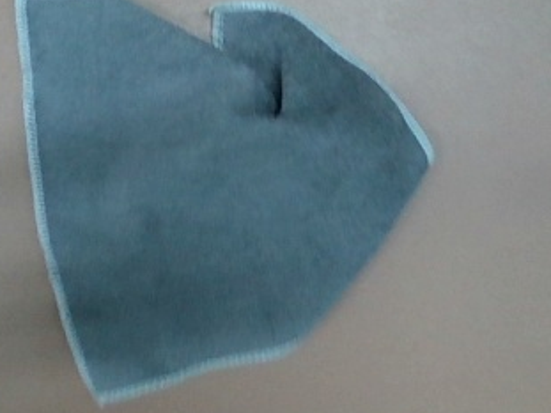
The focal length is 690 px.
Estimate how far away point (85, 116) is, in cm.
38.7
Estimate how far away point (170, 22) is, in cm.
37.7
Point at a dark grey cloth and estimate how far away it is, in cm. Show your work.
Location: (222, 181)
Edges: (36, 199), (428, 154)
Size in pixels = sqrt((428 - 36)**2 + (199 - 154)**2) = 395 px
Physical size ~ 22.6 cm
Distance from the camera = focal length * physical size / size in pixels = 690 * 22.6 / 395 = 39.5 cm
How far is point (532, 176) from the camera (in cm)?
39.6
